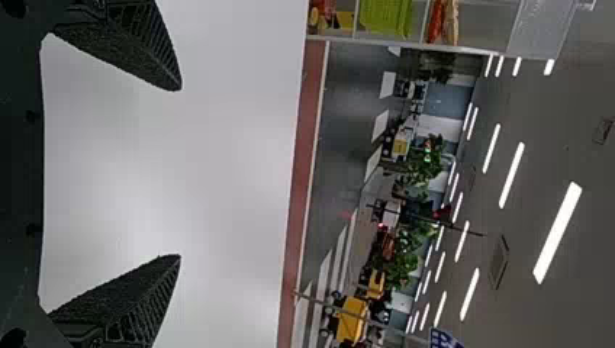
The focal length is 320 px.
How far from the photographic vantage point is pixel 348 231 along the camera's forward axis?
6035 millimetres

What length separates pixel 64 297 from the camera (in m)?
0.221

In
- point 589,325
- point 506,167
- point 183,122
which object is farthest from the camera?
point 506,167

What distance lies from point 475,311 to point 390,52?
17.113 feet

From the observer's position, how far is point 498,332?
4538mm

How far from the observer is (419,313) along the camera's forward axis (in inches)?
335.44

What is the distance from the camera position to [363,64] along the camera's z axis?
14.630ft

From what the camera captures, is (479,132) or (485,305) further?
(479,132)

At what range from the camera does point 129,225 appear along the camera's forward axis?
26.2 centimetres

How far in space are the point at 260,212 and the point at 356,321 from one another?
558.1 cm

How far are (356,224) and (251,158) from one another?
6.240 m

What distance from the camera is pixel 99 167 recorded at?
0.225 metres

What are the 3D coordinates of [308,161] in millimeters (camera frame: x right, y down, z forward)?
(5, -114, 3260)

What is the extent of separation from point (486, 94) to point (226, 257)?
9.718 meters

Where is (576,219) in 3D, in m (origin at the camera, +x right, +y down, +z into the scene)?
(2.824, 0.494, 3.264)

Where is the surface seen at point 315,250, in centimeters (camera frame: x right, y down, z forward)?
(10.4, 103.6, 420.1)

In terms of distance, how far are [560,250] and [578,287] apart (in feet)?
1.758

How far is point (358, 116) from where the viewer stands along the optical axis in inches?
193.50

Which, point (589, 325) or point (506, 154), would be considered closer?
point (589, 325)

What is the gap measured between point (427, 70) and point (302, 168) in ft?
24.973

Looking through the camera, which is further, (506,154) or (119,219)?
(506,154)

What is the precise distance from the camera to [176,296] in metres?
0.339

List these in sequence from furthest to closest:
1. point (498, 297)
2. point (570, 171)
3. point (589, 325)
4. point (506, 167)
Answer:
point (506, 167), point (498, 297), point (570, 171), point (589, 325)
